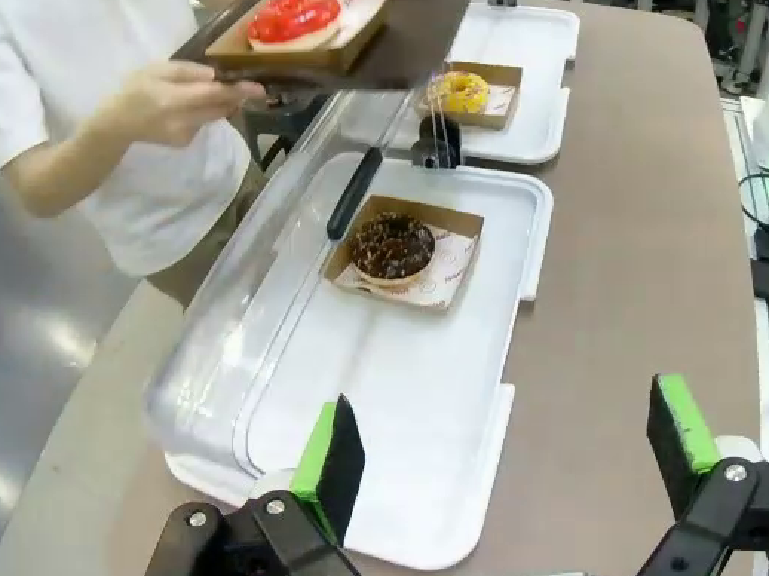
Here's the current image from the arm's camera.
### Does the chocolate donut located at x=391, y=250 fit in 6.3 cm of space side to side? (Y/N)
N

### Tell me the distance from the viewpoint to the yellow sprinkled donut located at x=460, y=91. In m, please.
It's 0.770 m away.

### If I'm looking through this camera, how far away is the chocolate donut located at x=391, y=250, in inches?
Approximately 22.6 in.

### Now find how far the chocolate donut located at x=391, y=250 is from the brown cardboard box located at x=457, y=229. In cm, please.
I'd say 8.4 cm.

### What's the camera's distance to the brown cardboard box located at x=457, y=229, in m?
0.611 m from the camera.

